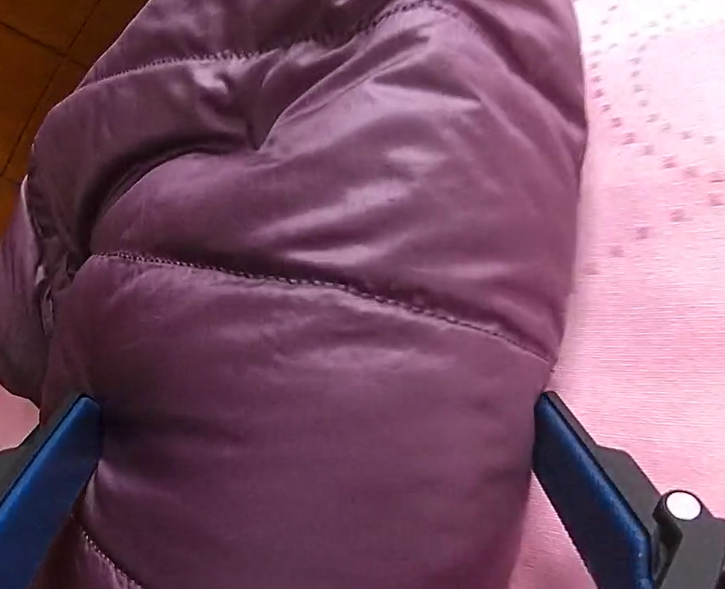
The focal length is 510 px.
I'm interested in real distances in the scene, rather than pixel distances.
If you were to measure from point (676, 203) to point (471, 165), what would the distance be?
0.226ft

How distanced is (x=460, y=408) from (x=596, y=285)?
6.5 centimetres

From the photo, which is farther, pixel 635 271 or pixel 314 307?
pixel 635 271

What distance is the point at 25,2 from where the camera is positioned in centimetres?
98.9

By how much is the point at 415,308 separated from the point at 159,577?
0.077m

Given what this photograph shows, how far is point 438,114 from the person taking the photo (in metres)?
0.103

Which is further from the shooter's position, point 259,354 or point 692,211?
point 692,211

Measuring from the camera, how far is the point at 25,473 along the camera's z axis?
7.3 cm

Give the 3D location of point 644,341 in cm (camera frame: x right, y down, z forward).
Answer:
(7.5, 1.4, 11.9)

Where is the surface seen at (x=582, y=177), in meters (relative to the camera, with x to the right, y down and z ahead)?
(0.070, -0.036, 0.146)

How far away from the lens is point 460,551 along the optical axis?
0.093 metres

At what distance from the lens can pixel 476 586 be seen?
0.096 meters

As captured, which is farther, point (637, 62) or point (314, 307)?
point (637, 62)

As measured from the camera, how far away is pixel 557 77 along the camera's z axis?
13.0 centimetres

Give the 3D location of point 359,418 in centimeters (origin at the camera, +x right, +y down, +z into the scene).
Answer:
(0.0, 2.3, 9.0)

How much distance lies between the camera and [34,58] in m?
1.033

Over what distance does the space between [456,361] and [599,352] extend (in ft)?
0.183

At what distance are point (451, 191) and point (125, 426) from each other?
87 millimetres

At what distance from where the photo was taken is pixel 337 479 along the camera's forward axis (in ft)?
0.290

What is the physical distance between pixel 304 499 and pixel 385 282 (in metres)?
0.043

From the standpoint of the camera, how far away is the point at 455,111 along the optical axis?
0.104 metres
